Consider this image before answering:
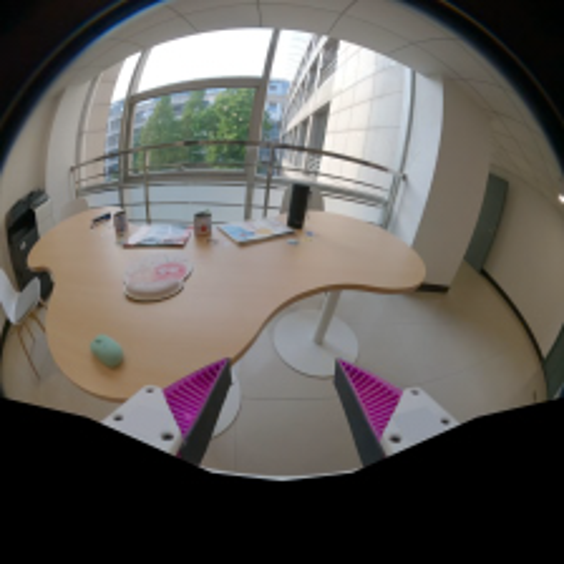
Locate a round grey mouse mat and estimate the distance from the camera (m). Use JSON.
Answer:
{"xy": [157, 283], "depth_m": 0.525}

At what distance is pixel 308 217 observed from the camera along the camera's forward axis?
1183mm

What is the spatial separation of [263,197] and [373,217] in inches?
50.67

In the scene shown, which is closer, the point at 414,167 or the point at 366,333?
the point at 366,333

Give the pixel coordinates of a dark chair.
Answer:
(26,245)

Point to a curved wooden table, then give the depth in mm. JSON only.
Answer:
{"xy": [240, 283], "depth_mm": 609}

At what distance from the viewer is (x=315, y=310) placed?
165.4 cm

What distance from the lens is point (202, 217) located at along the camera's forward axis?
2.551 feet

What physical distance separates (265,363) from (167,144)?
2190 mm

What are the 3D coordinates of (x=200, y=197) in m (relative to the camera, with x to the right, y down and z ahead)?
(-0.854, -0.868, 2.064)

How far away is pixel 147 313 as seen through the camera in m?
0.46

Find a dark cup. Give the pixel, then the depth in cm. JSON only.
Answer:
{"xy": [205, 222], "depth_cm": 78.8}

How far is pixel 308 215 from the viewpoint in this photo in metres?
1.22

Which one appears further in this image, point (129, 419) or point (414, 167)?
point (414, 167)

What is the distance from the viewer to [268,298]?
1.876 ft

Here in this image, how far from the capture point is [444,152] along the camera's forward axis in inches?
52.10

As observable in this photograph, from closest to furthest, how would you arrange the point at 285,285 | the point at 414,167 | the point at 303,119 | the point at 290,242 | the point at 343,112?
the point at 285,285 < the point at 290,242 < the point at 414,167 < the point at 303,119 < the point at 343,112

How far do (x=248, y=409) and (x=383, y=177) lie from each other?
7.959ft

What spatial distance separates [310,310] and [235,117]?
188.1cm

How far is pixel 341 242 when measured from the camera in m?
0.96

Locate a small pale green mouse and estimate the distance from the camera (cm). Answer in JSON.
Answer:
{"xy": [107, 351], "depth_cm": 30.9}

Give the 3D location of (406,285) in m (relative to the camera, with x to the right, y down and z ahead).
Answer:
(0.462, 0.017, 0.728)
